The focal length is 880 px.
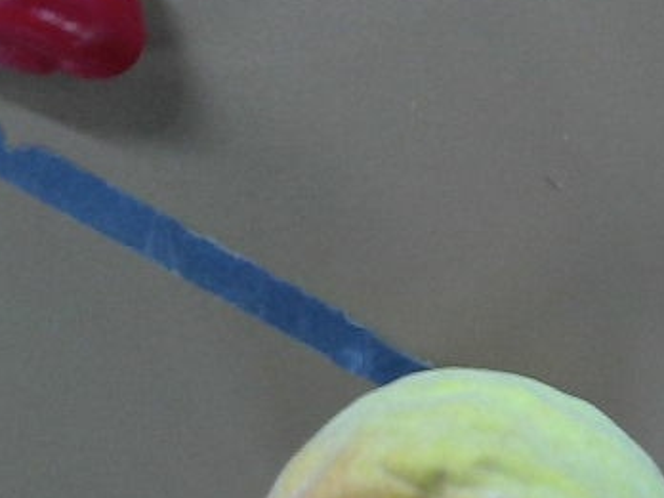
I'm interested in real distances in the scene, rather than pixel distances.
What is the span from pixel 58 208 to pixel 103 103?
0.02 metres

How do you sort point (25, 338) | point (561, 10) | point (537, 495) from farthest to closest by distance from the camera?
point (25, 338) > point (561, 10) > point (537, 495)

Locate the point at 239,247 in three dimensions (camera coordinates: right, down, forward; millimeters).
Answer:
(-19, 0, 183)

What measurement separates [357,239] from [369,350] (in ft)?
0.08

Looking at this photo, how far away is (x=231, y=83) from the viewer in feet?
0.59

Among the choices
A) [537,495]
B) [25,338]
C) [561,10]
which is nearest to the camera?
[537,495]

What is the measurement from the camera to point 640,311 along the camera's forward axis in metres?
0.17

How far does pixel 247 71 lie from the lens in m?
0.18

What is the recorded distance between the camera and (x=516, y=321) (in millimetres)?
179

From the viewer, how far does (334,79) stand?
0.18 m

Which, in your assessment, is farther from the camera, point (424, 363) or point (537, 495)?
point (424, 363)

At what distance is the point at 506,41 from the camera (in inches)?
6.75

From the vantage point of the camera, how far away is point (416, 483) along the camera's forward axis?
13.8 cm

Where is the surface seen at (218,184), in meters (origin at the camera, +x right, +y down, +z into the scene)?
(-0.023, -0.013, 0.182)

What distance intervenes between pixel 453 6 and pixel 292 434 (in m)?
0.09

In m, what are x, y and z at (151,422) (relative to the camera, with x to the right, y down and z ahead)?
(-0.037, 0.036, 0.190)

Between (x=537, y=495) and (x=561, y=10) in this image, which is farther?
(x=561, y=10)

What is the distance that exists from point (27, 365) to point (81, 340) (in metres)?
0.01

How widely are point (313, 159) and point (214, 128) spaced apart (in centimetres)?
2.1

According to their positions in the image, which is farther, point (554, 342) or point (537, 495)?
point (554, 342)

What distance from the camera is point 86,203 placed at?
0.608 ft

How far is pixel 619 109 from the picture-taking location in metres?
0.17

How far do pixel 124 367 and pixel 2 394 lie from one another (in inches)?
1.04
